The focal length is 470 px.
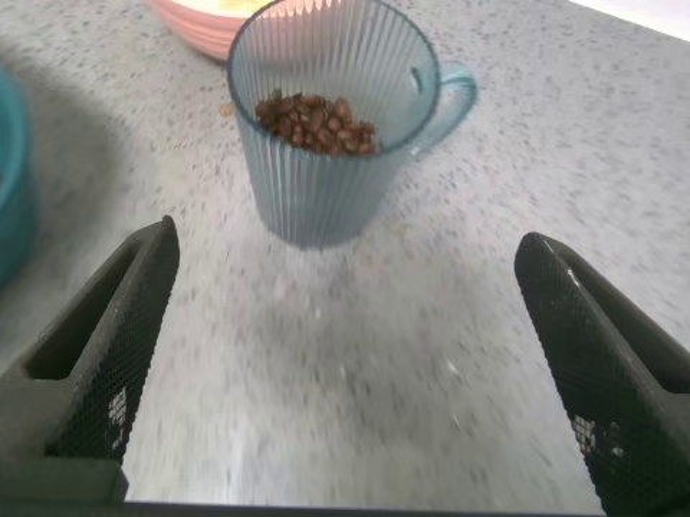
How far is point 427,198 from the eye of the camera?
11.63 inches

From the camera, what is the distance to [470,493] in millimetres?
237

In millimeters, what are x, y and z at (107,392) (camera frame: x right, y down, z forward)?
(-41, 23, 78)

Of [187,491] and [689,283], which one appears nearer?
[187,491]

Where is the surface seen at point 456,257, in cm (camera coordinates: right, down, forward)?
(6.5, 0.0, 28.4)

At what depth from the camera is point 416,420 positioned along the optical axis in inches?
9.69

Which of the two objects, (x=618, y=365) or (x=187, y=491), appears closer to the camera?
(x=618, y=365)

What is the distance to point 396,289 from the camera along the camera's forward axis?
0.271 m

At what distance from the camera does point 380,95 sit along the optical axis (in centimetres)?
23.1

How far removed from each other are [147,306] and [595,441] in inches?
3.68

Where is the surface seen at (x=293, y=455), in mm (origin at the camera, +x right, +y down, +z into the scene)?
(-26, 99, 231)

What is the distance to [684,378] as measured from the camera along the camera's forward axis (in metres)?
0.084

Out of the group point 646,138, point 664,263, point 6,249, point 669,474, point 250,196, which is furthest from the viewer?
point 646,138

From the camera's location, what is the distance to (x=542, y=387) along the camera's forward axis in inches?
10.35

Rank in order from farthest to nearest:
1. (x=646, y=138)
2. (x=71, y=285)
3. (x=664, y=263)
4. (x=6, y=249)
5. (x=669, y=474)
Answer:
(x=646, y=138) → (x=664, y=263) → (x=71, y=285) → (x=6, y=249) → (x=669, y=474)

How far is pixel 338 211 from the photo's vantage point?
221 millimetres

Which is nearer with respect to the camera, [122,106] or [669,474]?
[669,474]

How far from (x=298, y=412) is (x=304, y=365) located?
0.024m

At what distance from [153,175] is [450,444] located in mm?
226

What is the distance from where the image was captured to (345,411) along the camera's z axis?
0.242 m

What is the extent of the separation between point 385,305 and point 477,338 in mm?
54

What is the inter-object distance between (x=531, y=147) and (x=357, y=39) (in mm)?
161

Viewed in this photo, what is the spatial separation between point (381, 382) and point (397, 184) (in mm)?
122
